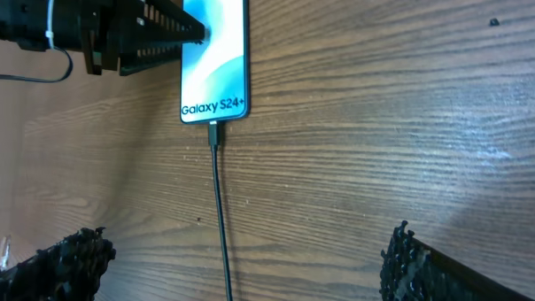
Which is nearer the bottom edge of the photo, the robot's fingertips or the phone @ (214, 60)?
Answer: The robot's fingertips.
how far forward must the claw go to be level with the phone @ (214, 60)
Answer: 22.0 centimeters.
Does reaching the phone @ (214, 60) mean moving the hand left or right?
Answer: Left.
